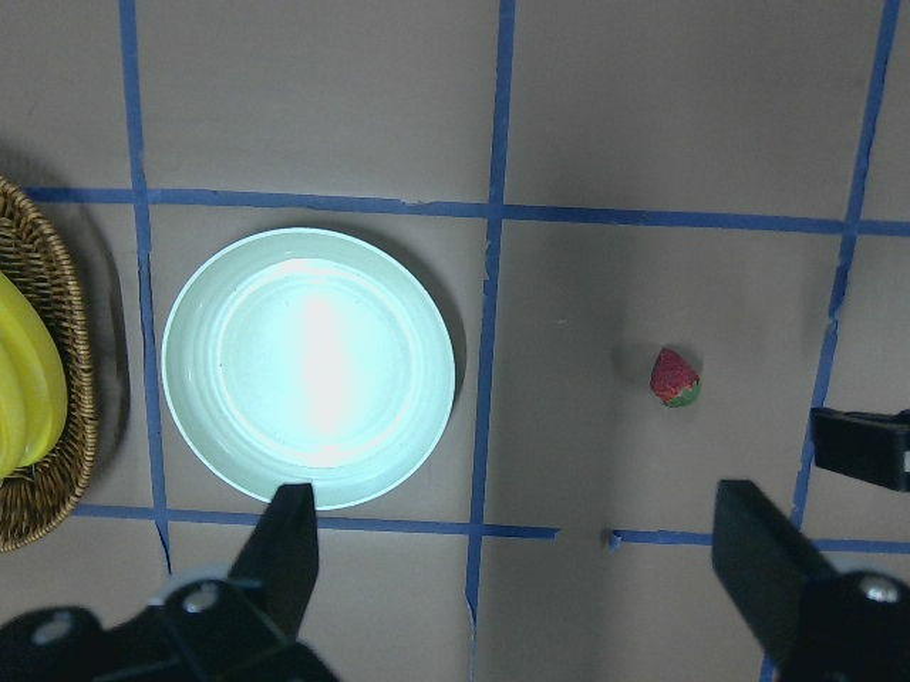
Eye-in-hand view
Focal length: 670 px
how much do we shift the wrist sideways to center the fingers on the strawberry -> Taken left-right from the claw, the strawberry is located 0.121 m to the right.
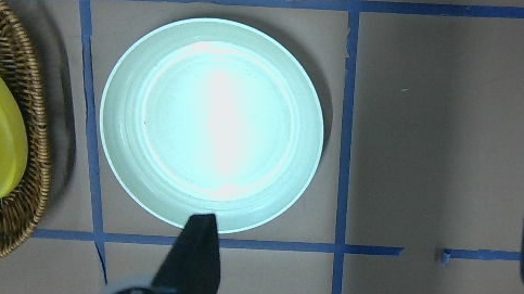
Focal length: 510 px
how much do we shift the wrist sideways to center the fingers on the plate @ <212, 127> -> Taken left-right from the claw, the plate @ <212, 127> is located 0.130 m to the left.
